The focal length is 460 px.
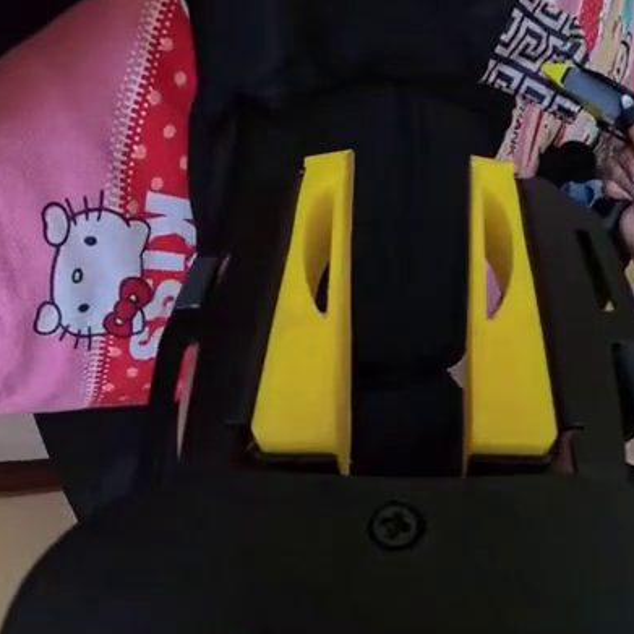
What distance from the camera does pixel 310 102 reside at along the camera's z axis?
0.976 feet

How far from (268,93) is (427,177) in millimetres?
228

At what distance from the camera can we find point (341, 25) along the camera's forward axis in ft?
0.888

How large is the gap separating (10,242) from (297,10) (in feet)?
0.701

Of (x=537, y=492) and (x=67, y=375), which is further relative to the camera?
(x=67, y=375)

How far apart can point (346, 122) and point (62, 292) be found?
0.232 m

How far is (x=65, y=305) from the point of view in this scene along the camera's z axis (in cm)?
25.9

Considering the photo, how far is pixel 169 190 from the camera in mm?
269

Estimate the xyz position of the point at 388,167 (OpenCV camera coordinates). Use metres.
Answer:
(0.061, -0.129, 0.382)

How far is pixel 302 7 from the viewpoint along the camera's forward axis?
0.783ft

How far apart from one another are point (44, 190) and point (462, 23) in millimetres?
378

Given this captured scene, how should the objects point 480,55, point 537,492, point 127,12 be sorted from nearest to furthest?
point 537,492
point 127,12
point 480,55

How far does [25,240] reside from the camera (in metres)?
0.225

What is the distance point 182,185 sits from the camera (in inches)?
10.76

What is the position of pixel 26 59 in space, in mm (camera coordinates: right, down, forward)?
(-153, -111, 182)

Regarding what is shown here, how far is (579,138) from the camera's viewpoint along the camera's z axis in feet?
2.523

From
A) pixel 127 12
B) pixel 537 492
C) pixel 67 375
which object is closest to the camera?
pixel 537 492

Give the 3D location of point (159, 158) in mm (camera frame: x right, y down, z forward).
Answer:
(-96, -88, 256)

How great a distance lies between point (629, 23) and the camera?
772 millimetres

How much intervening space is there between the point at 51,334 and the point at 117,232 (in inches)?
2.98

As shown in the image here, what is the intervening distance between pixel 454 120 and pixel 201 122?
28.5 cm

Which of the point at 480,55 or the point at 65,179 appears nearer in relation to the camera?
the point at 65,179

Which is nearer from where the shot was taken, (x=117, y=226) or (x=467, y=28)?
(x=117, y=226)
